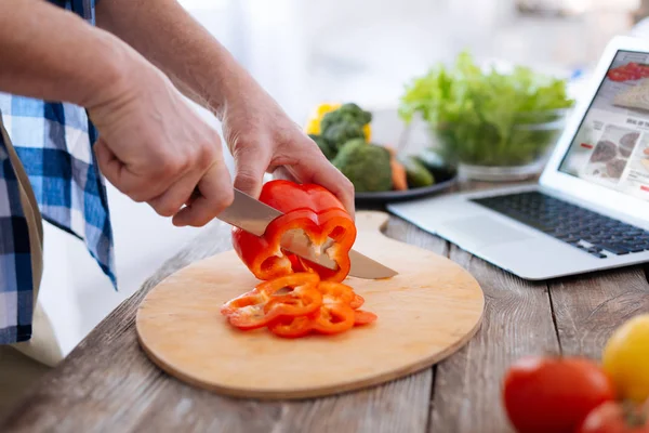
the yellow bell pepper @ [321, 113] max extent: 0.1 m
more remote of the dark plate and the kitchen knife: The dark plate
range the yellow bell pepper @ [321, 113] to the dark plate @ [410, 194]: 0.2 m
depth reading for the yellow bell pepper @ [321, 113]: 1.6 m
